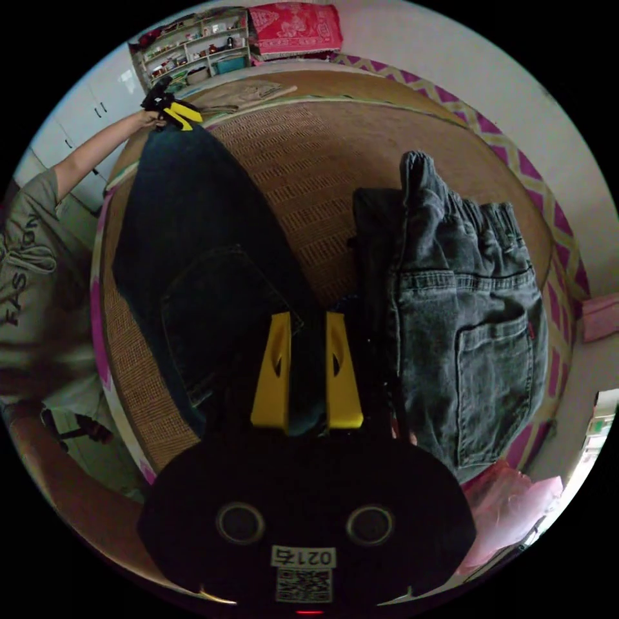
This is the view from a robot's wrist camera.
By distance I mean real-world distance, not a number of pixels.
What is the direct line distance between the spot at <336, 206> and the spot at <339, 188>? 46 millimeters
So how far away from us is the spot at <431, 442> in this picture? 123 millimeters
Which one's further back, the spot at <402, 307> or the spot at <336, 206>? the spot at <336, 206>
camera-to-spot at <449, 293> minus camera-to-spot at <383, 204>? -34 millimeters
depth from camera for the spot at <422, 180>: 115 millimeters
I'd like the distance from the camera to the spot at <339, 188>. 281 millimeters
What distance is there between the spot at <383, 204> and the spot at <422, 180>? 46 millimeters
